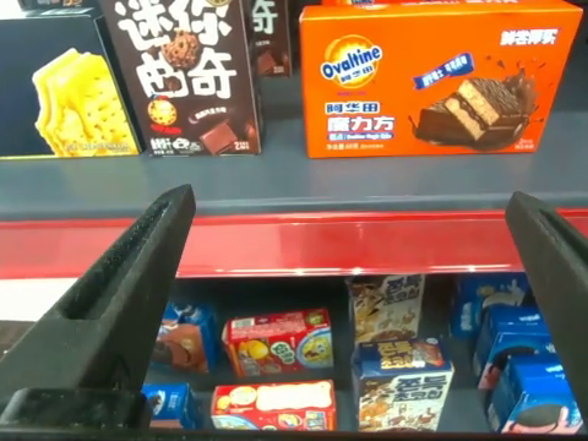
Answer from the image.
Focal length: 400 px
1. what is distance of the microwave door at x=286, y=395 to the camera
no microwave door in this image
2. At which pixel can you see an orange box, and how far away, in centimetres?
x=435, y=80, 27.1cm
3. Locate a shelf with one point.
x=331, y=239
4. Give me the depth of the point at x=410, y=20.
25.0cm
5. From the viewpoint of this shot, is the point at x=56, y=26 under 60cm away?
yes
